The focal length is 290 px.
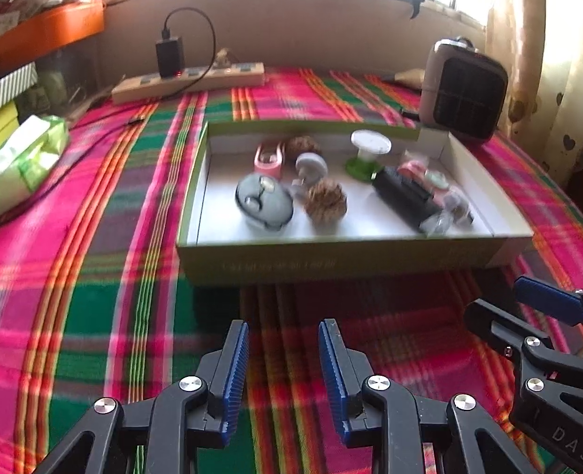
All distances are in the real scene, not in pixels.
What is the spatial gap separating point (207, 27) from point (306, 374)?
617 mm

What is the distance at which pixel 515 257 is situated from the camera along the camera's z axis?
17.7cm

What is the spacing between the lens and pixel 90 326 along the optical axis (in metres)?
0.132

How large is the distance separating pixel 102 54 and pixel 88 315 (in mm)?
597

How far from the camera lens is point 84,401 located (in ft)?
0.335

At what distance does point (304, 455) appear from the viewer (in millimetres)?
100

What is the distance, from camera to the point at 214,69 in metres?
0.405

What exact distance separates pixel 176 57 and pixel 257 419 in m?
0.480

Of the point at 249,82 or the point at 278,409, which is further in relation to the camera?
the point at 249,82

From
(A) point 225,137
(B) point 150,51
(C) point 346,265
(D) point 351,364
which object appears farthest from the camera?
(B) point 150,51

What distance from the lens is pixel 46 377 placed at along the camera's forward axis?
105mm

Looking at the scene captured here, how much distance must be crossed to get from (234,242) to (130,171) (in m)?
0.174

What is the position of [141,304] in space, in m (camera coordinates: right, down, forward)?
(-0.086, 0.038, 0.146)

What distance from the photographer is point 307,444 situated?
10.4 cm

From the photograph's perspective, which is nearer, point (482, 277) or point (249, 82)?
point (482, 277)

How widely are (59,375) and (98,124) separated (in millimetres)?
350

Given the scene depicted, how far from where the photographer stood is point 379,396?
0.069 meters

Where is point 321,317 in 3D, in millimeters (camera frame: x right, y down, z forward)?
(16, 43, 150)

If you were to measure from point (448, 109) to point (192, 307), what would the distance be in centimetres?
36.3

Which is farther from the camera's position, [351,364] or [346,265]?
[346,265]

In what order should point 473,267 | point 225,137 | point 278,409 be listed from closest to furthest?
1. point 278,409
2. point 473,267
3. point 225,137

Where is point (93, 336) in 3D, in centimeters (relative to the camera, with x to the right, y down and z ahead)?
(-11.2, 5.5, 12.8)

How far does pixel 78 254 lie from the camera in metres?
0.167
